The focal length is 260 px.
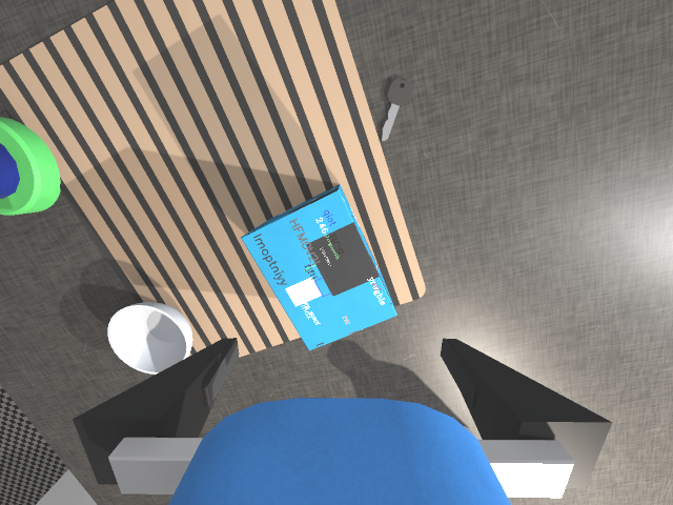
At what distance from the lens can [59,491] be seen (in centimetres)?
99.0

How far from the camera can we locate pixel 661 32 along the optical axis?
0.689 feet

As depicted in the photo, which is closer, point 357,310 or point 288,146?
point 357,310

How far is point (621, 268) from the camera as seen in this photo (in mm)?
270

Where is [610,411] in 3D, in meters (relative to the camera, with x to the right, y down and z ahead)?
(0.349, 0.203, 0.326)

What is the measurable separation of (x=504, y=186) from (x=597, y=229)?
0.359ft

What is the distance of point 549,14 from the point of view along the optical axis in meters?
0.21

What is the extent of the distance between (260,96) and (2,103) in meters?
0.24

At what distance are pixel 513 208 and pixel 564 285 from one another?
10.8 cm

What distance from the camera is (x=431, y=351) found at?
12.05 inches

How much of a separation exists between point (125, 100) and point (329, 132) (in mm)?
188

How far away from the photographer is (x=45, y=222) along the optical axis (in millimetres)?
271

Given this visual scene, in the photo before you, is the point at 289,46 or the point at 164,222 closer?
the point at 289,46

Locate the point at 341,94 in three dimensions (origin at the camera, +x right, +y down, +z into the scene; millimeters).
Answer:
(4, -141, 228)

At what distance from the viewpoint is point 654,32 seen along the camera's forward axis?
210mm

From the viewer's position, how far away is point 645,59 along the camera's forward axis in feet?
0.71

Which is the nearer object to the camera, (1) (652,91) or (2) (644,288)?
(1) (652,91)

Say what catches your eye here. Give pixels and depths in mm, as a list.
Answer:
- bowl (149, 337): 301 mm
- key (395, 101): 227 mm
- box (321, 268): 187 mm
